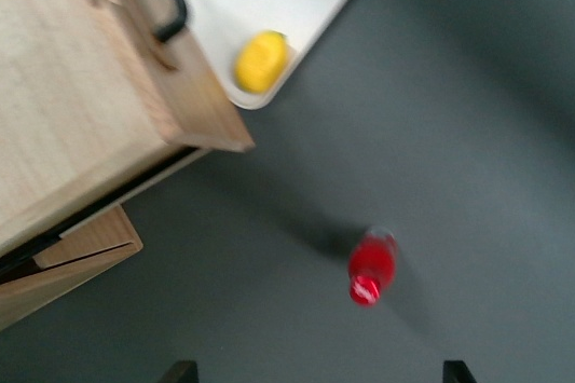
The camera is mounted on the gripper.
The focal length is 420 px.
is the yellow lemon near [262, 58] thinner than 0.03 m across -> No.
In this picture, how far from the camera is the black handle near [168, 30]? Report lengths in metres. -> It's 0.314 m away.
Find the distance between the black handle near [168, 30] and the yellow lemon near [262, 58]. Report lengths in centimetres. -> It comes to 19.7 cm.
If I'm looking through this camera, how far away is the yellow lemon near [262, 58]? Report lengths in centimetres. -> Looks like 50.0 cm.
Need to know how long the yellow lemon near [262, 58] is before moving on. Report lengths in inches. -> Estimated 3.1 in.
